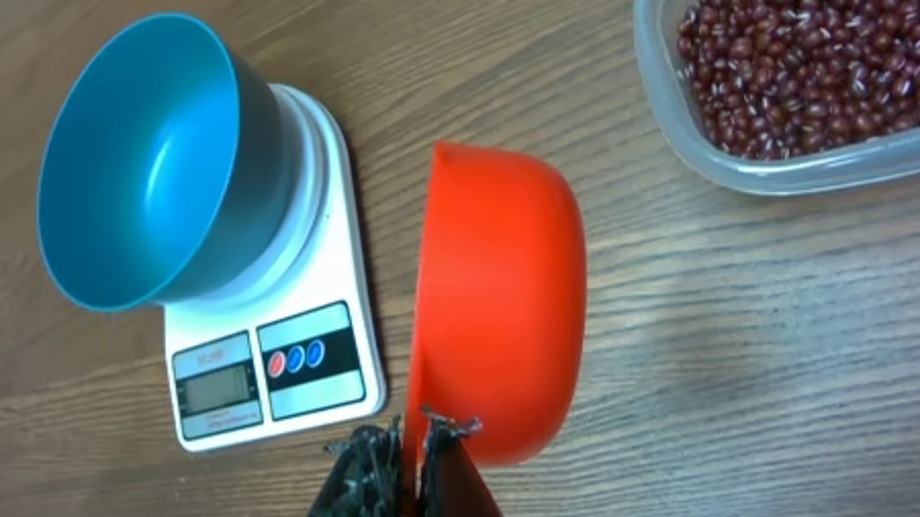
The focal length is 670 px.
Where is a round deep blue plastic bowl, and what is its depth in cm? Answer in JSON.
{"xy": [166, 164], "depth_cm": 42.9}
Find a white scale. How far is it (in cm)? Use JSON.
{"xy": [270, 344], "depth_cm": 38.4}
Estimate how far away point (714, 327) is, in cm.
28.8
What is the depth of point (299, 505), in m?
0.374
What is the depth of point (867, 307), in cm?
26.2
